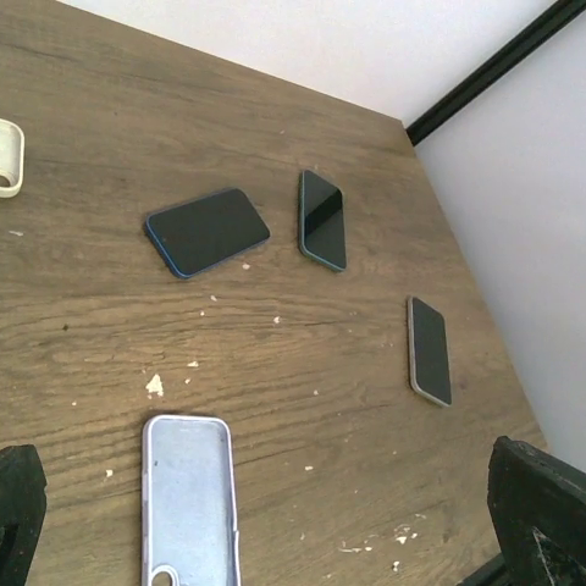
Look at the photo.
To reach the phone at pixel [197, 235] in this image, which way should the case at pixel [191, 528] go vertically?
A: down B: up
B

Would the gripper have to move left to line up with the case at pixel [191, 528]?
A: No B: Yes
B

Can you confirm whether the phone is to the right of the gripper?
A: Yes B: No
B

